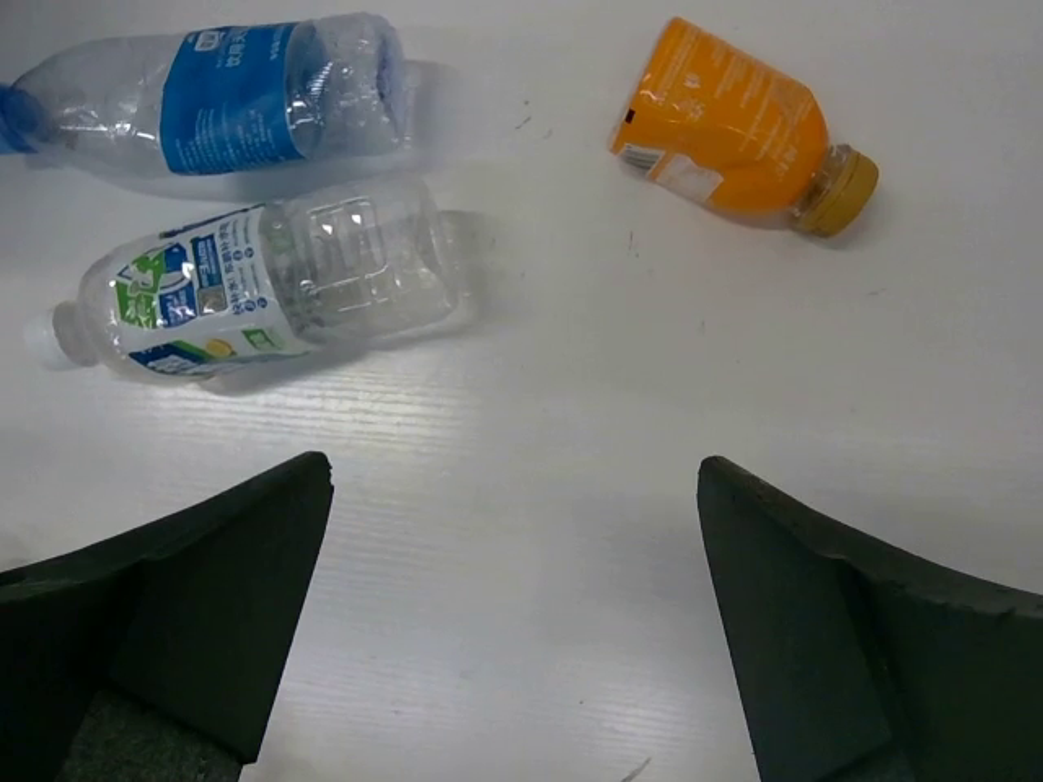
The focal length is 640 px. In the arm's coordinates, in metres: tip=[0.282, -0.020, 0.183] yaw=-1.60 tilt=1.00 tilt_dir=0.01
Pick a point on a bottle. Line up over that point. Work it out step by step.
Bottle: pixel (714, 126)
Going straight down, the gripper lands at: (548, 468)
Offset right in the image ≈ 0.073 m
Offset up in the image ≈ 0.143 m
Image right, in the arm's axes = (cos(yaw), sin(yaw)) = (cos(-1.60), sin(-1.60)) = (-0.029, -1.000)
Image up, in the arm's axes = (-sin(yaw), cos(yaw)) = (1.000, -0.029)
Move = offset right × image right + offset up × image up = 0.073 × (-0.029, -1.000) + 0.143 × (1.000, -0.029) = (0.141, -0.077) m
Target = tip + move = (0.282, -0.020) + (0.141, -0.077) = (0.423, -0.097) m
Length of the move = √(0.141² + (-0.077)²) = 0.161 m
Lined up before the move (within 0.02 m)? 0.161 ≥ 0.02, so no
